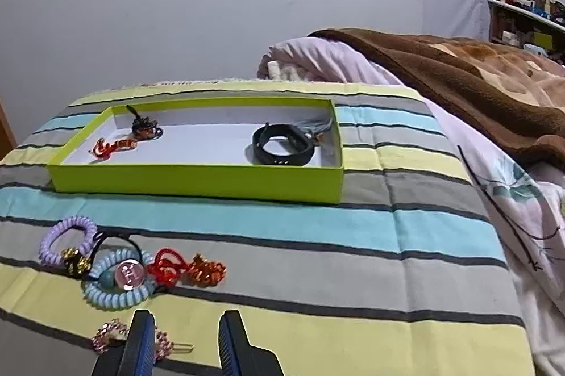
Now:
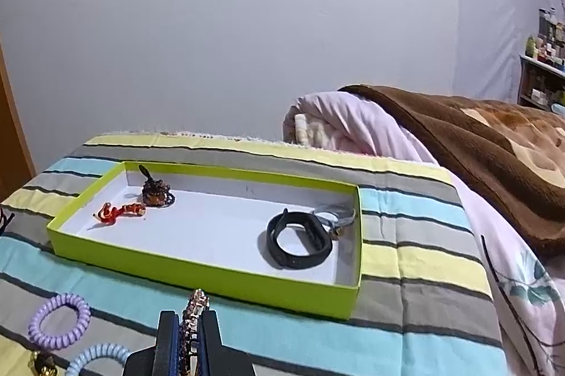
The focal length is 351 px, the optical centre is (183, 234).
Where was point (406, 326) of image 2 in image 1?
[394, 205]
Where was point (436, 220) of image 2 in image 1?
[409, 126]
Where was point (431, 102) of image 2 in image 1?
[398, 39]
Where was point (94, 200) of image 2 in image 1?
[87, 141]
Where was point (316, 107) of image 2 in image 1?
[287, 52]
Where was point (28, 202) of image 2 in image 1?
[23, 158]
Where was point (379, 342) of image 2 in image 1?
[372, 220]
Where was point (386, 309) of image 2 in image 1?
[373, 193]
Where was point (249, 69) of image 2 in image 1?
[218, 30]
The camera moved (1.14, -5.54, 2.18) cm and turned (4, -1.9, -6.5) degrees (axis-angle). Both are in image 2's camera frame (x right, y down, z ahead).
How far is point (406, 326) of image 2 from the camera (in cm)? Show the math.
Match in image 1: (394, 205)
Lens distortion: too large to triangulate
Estimated depth ≈ 21.8 cm
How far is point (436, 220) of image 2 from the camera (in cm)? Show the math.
Match in image 1: (409, 126)
Lens distortion: too large to triangulate
Estimated depth ≈ 30.7 cm
